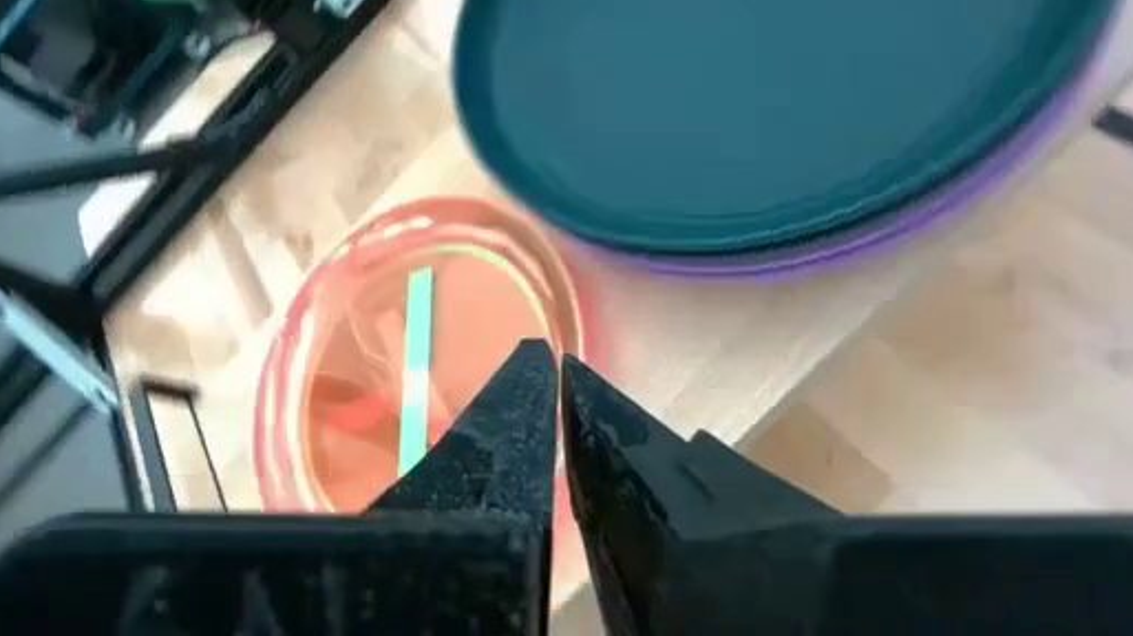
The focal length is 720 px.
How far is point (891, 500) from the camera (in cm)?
30.5
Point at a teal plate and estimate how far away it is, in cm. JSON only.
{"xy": [778, 18], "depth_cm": 22.5}
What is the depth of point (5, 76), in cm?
235.4
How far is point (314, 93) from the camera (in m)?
0.663
